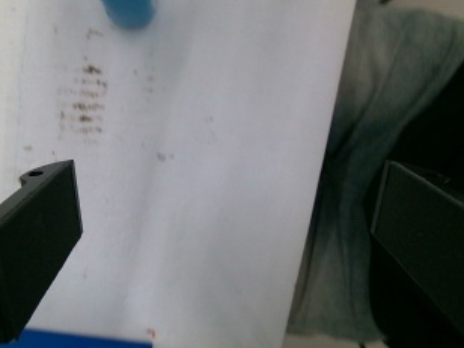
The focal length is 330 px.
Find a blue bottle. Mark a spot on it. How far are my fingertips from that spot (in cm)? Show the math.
Where the fingertips would meet: pixel (225, 188), depth: about 11.4 cm
Blue bottle: pixel (130, 5), depth: about 25.0 cm
Forward = object depth - fingertip depth = 25.0 - 11.4 = 13.6 cm
Right of the fingertips: about -6.1 cm
Down from the fingertips: about -13.2 cm
Distance = sqrt(forward^2 + right^2 + down^2) = sqrt(13.6^2 + (-6.1)^2 + (-13.2)^2) = 19.9 cm
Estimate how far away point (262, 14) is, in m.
0.311
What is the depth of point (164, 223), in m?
0.331
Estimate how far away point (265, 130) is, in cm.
32.7
